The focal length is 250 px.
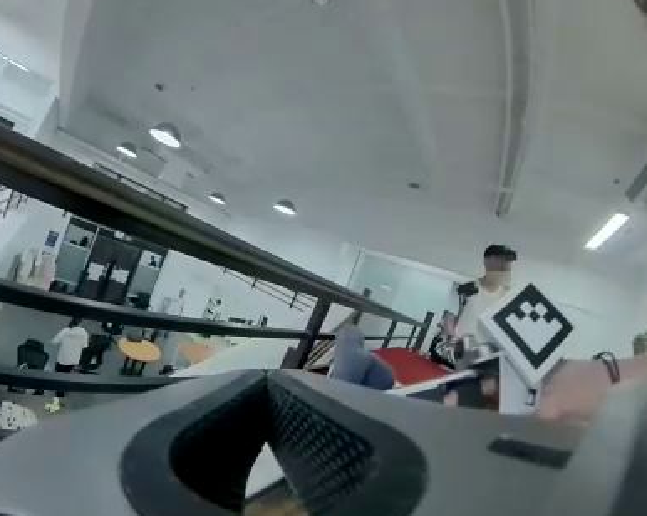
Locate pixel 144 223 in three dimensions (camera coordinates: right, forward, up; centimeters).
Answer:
(-34.4, 41.0, 6.6)

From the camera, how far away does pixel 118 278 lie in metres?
7.165

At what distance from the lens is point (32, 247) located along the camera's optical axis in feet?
14.222

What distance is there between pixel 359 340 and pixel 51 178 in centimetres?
49.8

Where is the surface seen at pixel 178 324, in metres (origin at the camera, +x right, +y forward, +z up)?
(-0.358, 0.560, -0.174)

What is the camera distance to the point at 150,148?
228.63 inches

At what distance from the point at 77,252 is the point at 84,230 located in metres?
0.778

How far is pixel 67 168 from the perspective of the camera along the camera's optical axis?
0.865ft

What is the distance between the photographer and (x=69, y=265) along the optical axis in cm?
561.7

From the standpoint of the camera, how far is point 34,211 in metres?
4.209

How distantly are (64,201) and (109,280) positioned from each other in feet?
31.734

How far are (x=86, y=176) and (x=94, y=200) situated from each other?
44 mm

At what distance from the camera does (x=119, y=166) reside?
6.052 meters

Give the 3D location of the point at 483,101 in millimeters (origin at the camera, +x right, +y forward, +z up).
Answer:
(2111, 2751, 1898)

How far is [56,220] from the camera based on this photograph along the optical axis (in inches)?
190.15

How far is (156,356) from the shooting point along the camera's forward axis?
5081mm
